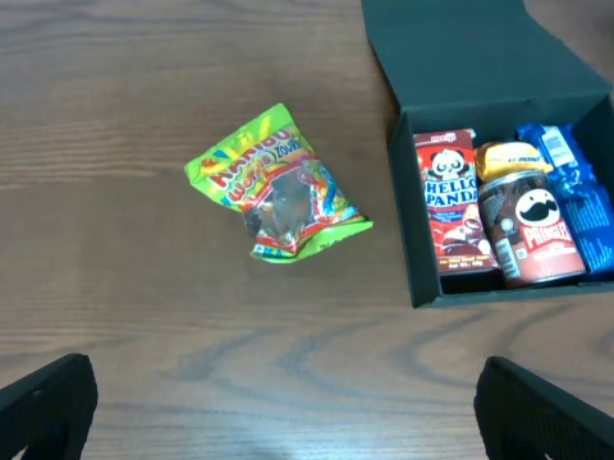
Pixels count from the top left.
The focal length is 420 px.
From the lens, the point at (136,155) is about 478 mm away.
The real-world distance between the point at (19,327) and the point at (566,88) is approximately 603 mm.
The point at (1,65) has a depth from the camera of 518 mm.
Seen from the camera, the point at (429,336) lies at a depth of 419 mm.
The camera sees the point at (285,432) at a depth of 394 mm.
